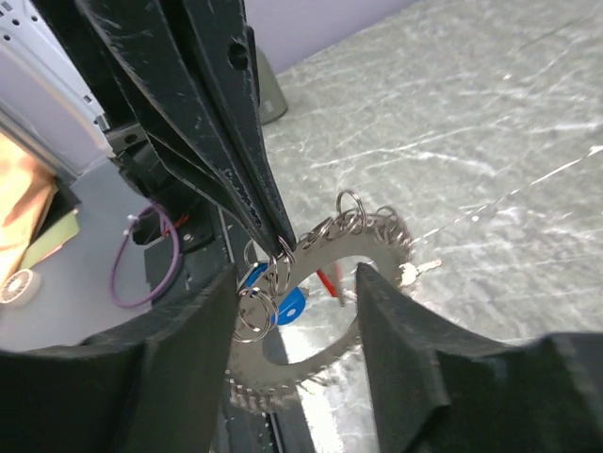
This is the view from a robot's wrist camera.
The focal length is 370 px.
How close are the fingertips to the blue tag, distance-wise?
0.042m
